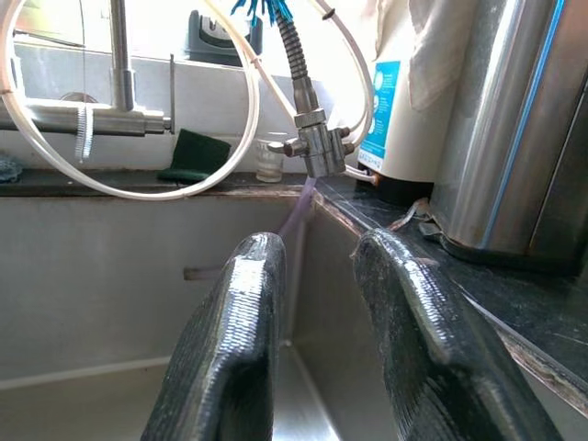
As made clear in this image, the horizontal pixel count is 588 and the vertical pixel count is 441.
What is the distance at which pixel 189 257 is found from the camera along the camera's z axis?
424 mm

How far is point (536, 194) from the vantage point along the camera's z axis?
27.2cm

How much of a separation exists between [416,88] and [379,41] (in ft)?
0.334

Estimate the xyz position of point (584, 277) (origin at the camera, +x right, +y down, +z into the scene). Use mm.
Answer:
(225, 44, 285)

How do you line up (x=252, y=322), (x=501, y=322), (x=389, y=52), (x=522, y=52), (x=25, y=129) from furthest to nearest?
(x=389, y=52) → (x=25, y=129) → (x=522, y=52) → (x=501, y=322) → (x=252, y=322)

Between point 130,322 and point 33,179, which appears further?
point 130,322

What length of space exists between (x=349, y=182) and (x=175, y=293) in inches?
10.13

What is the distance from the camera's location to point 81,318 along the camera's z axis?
1.327ft

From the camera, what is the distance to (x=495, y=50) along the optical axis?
258 mm

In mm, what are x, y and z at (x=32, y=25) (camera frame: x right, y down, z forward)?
(-270, -199, 370)

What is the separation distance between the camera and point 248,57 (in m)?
0.361

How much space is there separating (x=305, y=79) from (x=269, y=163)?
17.1 cm

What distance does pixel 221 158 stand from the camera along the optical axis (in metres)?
0.438

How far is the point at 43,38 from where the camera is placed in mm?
371

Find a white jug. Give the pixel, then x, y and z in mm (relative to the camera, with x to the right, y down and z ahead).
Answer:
[398,110], at (105, -114, 381)

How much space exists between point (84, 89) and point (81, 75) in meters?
0.014

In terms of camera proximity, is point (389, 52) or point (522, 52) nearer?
point (522, 52)

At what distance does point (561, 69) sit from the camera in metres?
0.244
